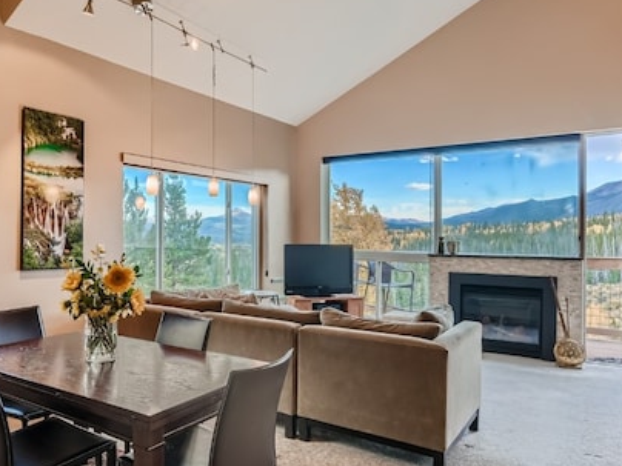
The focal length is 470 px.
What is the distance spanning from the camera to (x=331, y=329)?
3.14 meters

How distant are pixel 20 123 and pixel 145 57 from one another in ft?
4.78

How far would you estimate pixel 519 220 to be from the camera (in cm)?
618

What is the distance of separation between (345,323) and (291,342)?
39 cm

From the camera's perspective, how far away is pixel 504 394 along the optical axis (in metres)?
4.53

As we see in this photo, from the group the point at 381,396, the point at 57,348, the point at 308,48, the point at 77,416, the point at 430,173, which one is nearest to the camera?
the point at 77,416

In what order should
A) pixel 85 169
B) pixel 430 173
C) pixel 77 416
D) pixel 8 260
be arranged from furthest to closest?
pixel 430 173, pixel 85 169, pixel 8 260, pixel 77 416

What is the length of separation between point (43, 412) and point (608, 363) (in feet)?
19.0

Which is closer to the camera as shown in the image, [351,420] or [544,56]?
[351,420]

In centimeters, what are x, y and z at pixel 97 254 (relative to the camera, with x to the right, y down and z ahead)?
(-107, 11, 224)

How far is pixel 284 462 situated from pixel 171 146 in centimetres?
353

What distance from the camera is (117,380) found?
2.00m

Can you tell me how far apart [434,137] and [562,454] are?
412 cm

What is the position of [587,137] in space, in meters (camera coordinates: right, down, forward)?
(3.09, -1.09, 5.83)

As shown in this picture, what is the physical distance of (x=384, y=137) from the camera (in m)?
6.76

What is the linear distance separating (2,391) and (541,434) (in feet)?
11.6

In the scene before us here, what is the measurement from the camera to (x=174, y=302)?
3844 millimetres

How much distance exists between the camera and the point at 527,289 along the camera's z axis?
6.00 m

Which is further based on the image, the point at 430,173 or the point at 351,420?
the point at 430,173

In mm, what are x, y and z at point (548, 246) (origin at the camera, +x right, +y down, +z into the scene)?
(2777, 165, 6030)

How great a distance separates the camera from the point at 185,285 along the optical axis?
548 cm

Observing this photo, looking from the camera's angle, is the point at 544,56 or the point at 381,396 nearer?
the point at 381,396

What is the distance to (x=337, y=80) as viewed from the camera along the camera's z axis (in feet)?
21.6
